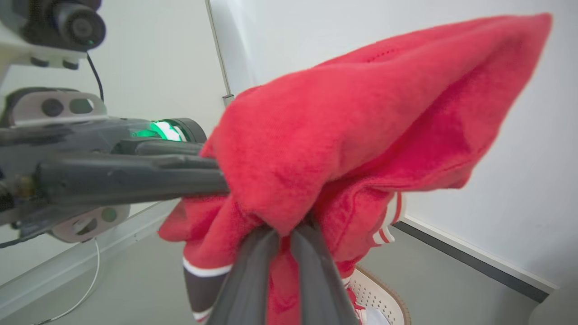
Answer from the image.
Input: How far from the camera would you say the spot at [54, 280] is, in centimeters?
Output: approx. 63 cm
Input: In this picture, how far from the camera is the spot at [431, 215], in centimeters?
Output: approx. 62 cm
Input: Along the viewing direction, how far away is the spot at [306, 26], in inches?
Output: approx. 26 in
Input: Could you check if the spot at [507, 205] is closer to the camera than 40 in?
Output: yes
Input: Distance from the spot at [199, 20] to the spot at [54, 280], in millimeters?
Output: approx. 997 mm
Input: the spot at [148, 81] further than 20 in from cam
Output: yes
